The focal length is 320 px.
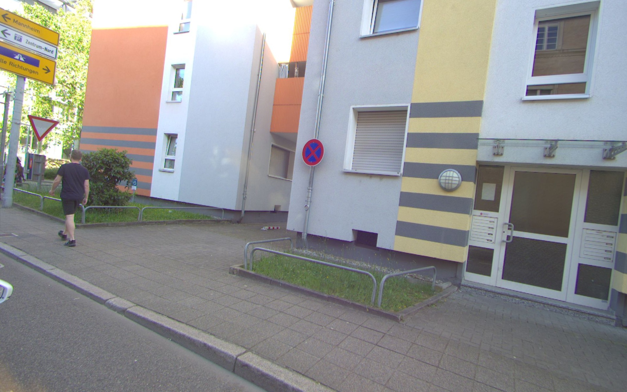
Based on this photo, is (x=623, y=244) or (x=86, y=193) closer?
(x=623, y=244)

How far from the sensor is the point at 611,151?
4.76 meters

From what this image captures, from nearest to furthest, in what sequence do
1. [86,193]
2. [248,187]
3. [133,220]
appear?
[86,193] < [133,220] < [248,187]

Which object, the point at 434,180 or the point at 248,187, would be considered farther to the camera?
the point at 248,187

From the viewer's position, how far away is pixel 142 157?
554 inches

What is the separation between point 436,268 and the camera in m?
5.73

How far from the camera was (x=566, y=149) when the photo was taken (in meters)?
5.09

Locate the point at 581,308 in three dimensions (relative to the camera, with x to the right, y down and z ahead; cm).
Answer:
(419, 157, 507)

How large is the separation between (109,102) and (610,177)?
17980 mm

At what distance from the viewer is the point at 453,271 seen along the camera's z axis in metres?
5.91

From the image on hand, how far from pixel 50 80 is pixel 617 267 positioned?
14.5m

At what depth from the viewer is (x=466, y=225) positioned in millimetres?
5713

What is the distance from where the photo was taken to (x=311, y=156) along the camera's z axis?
281 inches

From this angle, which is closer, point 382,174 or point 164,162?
point 382,174

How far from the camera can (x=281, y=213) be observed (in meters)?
15.2

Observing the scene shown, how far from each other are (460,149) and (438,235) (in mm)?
1535

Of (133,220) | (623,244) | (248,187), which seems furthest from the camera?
(248,187)

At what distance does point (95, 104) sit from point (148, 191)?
18.5 feet

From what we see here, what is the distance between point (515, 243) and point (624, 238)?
1397 millimetres

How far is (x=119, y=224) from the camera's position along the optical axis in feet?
28.4

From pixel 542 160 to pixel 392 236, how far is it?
9.10 feet

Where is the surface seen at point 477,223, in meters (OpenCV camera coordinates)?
(3.04, 0.33, 6.01)

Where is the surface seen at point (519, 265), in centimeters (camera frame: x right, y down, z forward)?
(361, 103, 569)
